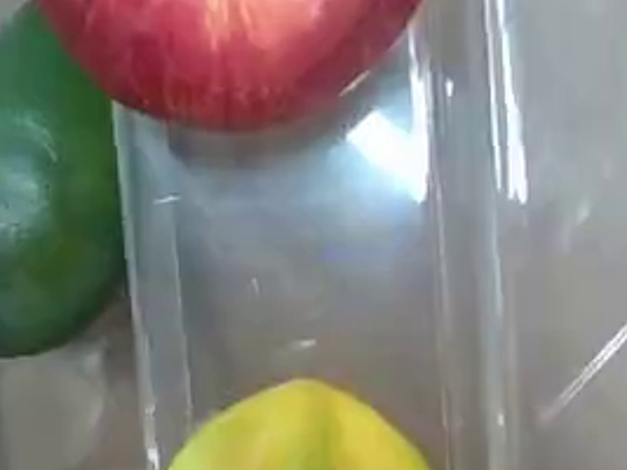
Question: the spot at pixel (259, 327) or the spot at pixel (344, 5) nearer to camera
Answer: spot at pixel (344, 5)

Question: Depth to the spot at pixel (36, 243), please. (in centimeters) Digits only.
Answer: 23.2

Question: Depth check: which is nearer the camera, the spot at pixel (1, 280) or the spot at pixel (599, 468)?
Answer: spot at pixel (1, 280)

